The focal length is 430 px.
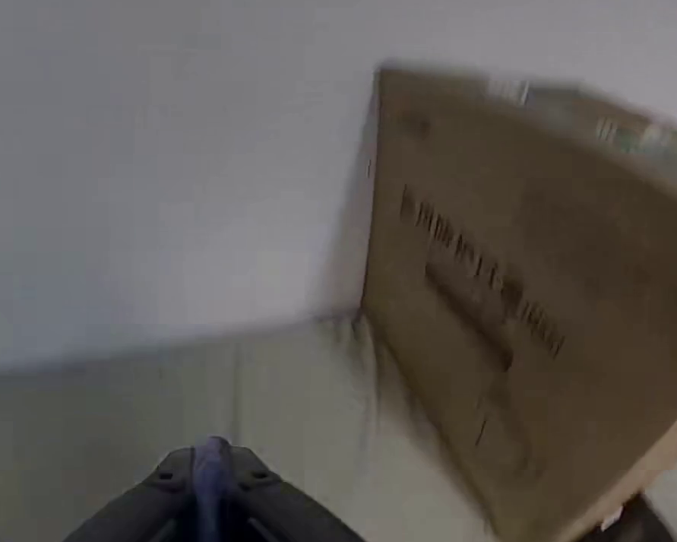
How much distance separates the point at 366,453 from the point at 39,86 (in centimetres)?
68.3

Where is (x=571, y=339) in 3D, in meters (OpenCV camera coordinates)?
(0.251, 0.068, 0.423)

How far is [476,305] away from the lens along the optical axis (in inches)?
22.43

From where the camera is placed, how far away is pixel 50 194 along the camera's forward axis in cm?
52.6

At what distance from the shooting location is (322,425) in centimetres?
61.5

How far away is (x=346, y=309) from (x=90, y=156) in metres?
0.541

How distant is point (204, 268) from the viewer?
708mm

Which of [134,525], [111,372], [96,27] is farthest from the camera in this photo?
[111,372]

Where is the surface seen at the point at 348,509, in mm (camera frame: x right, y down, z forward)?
(29, 302, 507)

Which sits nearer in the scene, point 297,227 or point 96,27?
point 96,27

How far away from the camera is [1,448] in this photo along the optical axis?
466 millimetres

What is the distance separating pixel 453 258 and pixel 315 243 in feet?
0.878

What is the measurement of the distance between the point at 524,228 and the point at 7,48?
67.4 centimetres

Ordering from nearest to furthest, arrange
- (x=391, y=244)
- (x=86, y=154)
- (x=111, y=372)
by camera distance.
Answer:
1. (x=86, y=154)
2. (x=111, y=372)
3. (x=391, y=244)

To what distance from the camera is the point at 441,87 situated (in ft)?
1.818

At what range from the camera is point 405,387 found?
2.287 feet

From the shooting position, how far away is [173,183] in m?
0.607

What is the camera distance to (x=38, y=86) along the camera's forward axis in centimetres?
44.0

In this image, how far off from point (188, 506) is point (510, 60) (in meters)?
0.859

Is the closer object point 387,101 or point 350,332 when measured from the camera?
point 387,101

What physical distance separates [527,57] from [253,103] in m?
0.541

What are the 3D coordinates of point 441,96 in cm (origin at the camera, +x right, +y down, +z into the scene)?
(15.1, -23.0, 55.9)

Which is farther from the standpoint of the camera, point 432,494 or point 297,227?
point 297,227
